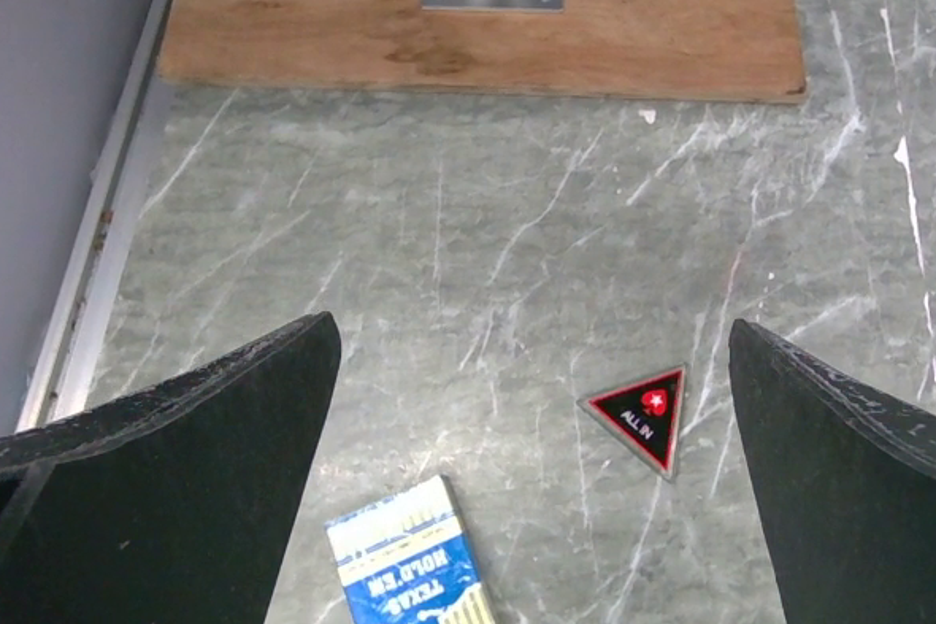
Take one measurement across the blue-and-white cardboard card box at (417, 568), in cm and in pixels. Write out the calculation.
Real size: about 6.4 cm
Opposite edges: (346, 594), (468, 551)
Size in pixels = sqrt((468 - 346)^2 + (594 - 551)^2) = 129 px
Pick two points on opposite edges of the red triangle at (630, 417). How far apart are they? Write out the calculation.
Real size: about 5.0 cm
Opposite edges: (591, 413), (677, 423)
Size in pixels = sqrt((677 - 591)^2 + (423 - 413)^2) = 87 px
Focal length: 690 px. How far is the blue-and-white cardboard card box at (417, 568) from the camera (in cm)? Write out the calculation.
Distance from the camera = focal length * real size / size in pixels = 690 * 6.4 / 129 = 34.2 cm
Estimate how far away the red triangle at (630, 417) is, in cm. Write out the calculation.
Distance from the camera = focal length * real size / size in pixels = 690 * 5.0 / 87 = 39.7 cm
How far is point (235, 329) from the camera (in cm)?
40.9
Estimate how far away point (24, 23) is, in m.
0.407
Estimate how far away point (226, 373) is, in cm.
10.5
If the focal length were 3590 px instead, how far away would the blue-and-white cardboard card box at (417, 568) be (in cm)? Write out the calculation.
Distance from the camera = focal length * real size / size in pixels = 3590 * 6.4 / 129 = 178.1 cm
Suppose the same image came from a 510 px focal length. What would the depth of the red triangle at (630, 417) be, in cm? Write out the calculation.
Distance from the camera = focal length * real size / size in pixels = 510 * 5.0 / 87 = 29.3 cm
